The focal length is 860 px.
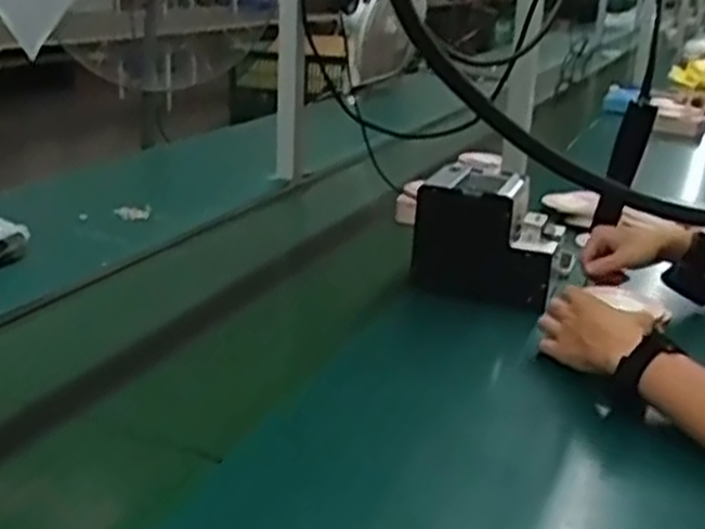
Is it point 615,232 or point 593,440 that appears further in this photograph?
point 615,232

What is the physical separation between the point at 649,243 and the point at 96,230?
821 mm

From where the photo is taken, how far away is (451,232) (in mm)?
1084

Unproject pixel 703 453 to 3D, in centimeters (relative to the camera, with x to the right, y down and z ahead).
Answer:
(32.2, 17.3, 80.1)

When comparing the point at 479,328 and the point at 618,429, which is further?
the point at 479,328

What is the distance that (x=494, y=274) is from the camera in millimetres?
1081

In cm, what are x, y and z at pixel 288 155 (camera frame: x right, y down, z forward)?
(-12.2, -20.8, 163.3)

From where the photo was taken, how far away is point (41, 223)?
4.209 ft

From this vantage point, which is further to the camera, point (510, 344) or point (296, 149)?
point (296, 149)

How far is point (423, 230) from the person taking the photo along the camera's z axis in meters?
1.10

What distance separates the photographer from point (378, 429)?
86.6cm

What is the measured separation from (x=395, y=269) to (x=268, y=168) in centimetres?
62.1

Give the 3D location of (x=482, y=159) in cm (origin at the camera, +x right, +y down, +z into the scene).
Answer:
(26.3, -21.2, 175.2)

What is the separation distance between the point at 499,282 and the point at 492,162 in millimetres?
669

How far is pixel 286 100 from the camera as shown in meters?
1.60

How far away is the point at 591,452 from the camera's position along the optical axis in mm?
831

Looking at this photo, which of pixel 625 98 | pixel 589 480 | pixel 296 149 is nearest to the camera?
pixel 589 480

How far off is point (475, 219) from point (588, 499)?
0.43 m

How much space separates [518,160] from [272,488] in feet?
3.20

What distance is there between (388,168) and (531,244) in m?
0.27

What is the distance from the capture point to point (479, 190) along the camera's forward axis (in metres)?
1.10

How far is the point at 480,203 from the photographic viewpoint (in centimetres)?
107.1

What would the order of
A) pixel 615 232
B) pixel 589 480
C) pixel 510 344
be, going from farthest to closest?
pixel 615 232
pixel 510 344
pixel 589 480
